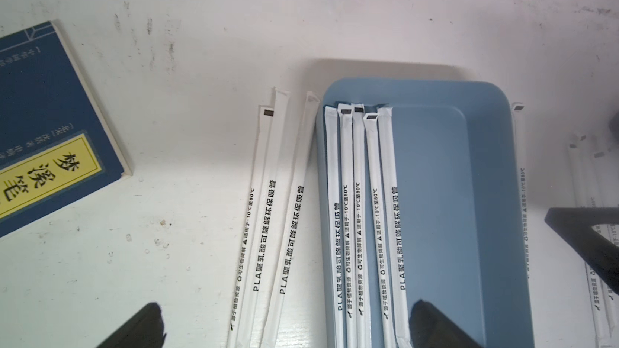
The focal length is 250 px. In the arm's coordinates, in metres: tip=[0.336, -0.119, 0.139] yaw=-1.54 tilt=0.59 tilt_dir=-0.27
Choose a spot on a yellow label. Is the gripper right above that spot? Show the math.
Yellow label: at (3, 193)
Going straight down, the gripper lands at: (265, 249)
Offset right in the image ~ -0.189 m
Offset up in the image ~ 0.046 m
Image right, in the arm's axes = (cos(yaw), sin(yaw)) = (cos(-1.54), sin(-1.54)) = (0.031, -1.000)
Image up, in the arm's axes = (-sin(yaw), cos(yaw)) = (1.000, 0.031)
Move = offset right * image right + offset up * image up = -0.189 * (0.031, -1.000) + 0.046 * (1.000, 0.031) = (0.040, 0.190) m
Target = tip + move = (0.336, -0.119) + (0.040, 0.190) = (0.376, 0.071) m
Distance to move = sqrt(0.040**2 + 0.190**2) = 0.194 m
Lined up (within 0.02 m)? 0.194 >= 0.02, so no
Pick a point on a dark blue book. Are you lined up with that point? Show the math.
Dark blue book: at (30, 152)
Going straight down, the gripper lands at: (265, 249)
Offset right in the image ~ -0.175 m
Offset up in the image ~ 0.074 m
Image right, in the arm's axes = (cos(yaw), sin(yaw)) = (cos(-1.54), sin(-1.54)) = (0.031, -1.000)
Image up, in the arm's axes = (-sin(yaw), cos(yaw)) = (1.000, 0.031)
Move = offset right * image right + offset up * image up = -0.175 * (0.031, -1.000) + 0.074 * (1.000, 0.031) = (0.069, 0.177) m
Target = tip + move = (0.336, -0.119) + (0.069, 0.177) = (0.405, 0.058) m
Distance to move = sqrt(0.069**2 + 0.177**2) = 0.190 m
Lined up (within 0.02 m)? 0.190 >= 0.02, so no
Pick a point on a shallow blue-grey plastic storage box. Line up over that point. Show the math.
Shallow blue-grey plastic storage box: at (459, 203)
Going straight down, the gripper lands at: (265, 249)
Offset right in the image ~ 0.203 m
Offset up in the image ~ 0.037 m
Image right, in the arm's axes = (cos(yaw), sin(yaw)) = (cos(-1.54), sin(-1.54)) = (0.031, -1.000)
Image up, in the arm's axes = (-sin(yaw), cos(yaw)) = (1.000, 0.031)
Move = offset right * image right + offset up * image up = 0.203 * (0.031, -1.000) + 0.037 * (1.000, 0.031) = (0.043, -0.202) m
Target = tip + move = (0.336, -0.119) + (0.043, -0.202) = (0.379, -0.321) m
Distance to move = sqrt(0.043**2 + (-0.202)**2) = 0.207 m
Lined up before the move (within 0.02 m)? 0.207 >= 0.02, so no
